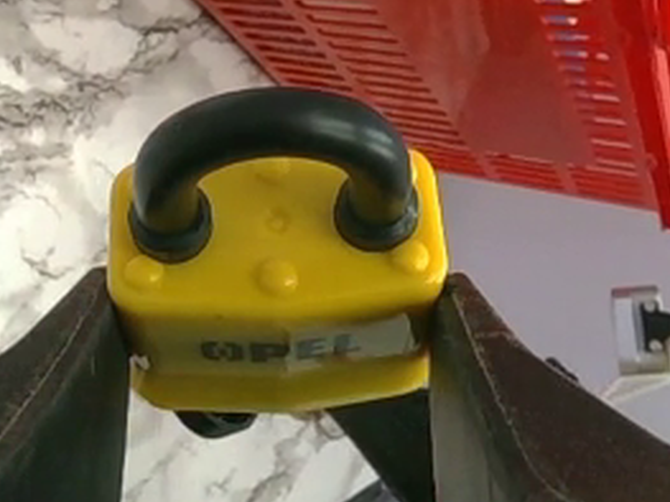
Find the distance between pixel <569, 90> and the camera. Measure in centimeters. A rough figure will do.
47 centimeters
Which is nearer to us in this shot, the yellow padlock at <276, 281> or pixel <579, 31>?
the yellow padlock at <276, 281>
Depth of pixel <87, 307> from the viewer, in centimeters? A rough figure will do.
13 centimeters
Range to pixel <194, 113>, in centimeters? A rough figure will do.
11 centimeters
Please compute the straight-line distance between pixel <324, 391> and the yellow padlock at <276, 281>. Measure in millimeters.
24 millimeters
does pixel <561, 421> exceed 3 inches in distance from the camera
yes
